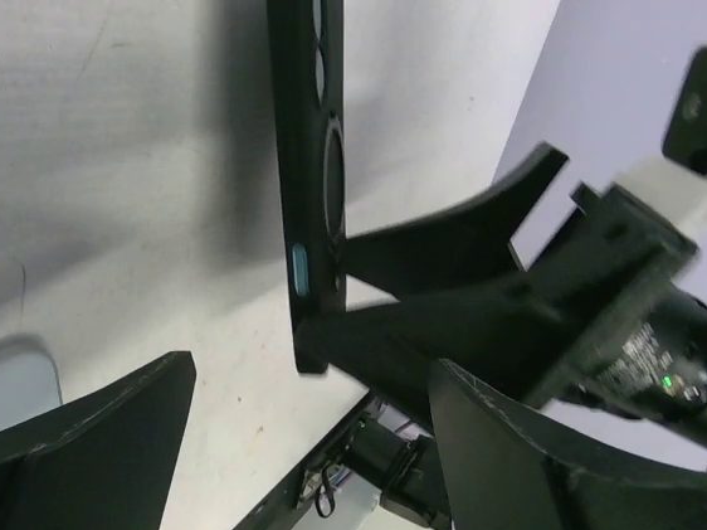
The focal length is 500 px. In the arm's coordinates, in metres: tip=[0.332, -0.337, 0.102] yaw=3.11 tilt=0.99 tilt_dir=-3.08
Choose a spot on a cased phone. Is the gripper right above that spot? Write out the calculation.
Cased phone: at (310, 189)
Going straight down, the gripper lands at: (127, 264)
Offset right in the image ≈ 0.044 m
Offset up in the image ≈ 0.026 m
Image right, in the arm's axes = (cos(yaw), sin(yaw)) = (cos(3.11), sin(3.11)) = (-1.000, 0.032)
Image up, in the arm's axes = (-sin(yaw), cos(yaw)) = (-0.032, -1.000)
Move = offset right * image right + offset up * image up = 0.044 * (-1.000, 0.032) + 0.026 * (-0.032, -1.000) = (-0.045, -0.025) m
New position = tip + move = (0.332, -0.337) + (-0.045, -0.025) = (0.287, -0.362) m
Length of the move = sqrt((-0.045)^2 + (-0.025)^2) = 0.051 m
Lined up (within 0.02 m)? 0.051 >= 0.02, so no
